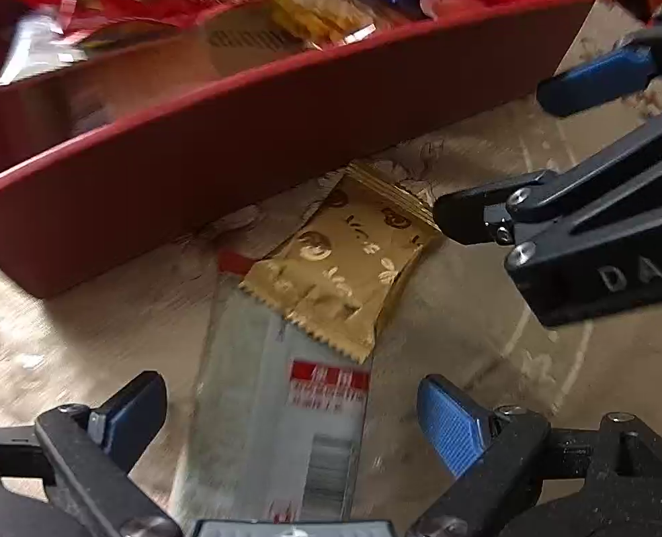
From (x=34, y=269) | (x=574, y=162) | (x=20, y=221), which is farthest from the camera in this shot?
(x=574, y=162)

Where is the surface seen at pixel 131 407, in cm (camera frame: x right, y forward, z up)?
(-4.8, 11.1, -3.4)

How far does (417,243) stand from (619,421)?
4.64 inches

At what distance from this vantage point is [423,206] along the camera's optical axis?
0.205m

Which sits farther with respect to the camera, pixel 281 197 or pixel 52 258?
pixel 281 197

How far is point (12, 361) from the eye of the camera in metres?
0.156

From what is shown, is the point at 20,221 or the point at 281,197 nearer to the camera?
the point at 20,221

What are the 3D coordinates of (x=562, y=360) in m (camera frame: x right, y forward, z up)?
(0.095, 0.187, -0.037)

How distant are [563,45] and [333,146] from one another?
143 mm

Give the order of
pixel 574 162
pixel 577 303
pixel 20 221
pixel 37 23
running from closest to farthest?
pixel 577 303 < pixel 20 221 < pixel 37 23 < pixel 574 162

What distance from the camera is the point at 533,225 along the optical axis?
108 mm

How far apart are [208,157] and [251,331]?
2.49 inches

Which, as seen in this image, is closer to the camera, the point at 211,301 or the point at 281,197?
the point at 211,301

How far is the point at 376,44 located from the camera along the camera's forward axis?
148mm

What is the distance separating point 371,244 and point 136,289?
0.090 m

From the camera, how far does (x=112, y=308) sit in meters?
0.170

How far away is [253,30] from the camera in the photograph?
237 millimetres

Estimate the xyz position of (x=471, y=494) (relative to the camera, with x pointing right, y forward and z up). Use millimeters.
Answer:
(23, 71, -35)

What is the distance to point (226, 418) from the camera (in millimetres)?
161

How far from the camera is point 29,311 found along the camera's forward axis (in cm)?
16.5

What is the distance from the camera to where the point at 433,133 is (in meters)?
0.225

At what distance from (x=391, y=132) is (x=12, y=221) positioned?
0.489 feet

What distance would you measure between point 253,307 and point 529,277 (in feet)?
0.363
